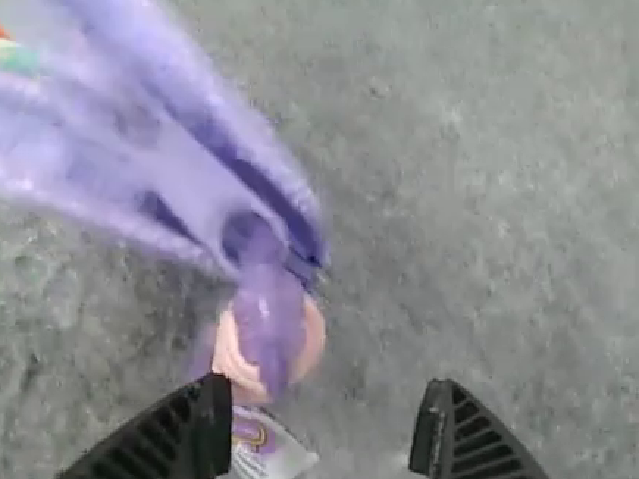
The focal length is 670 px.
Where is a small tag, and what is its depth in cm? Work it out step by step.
Location: (272, 456)
Endpoints: (241, 476), (283, 426)
Size in pixels = sqrt((283 - 241)^2 + (476 - 426)^2) = 65 px
Real size ≈ 2.5 cm
Depth = focal length * real size / size in pixels = 670 * 2.5 / 65 = 25.8 cm
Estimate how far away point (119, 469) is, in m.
0.106
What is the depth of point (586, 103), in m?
0.322
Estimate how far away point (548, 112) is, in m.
0.319
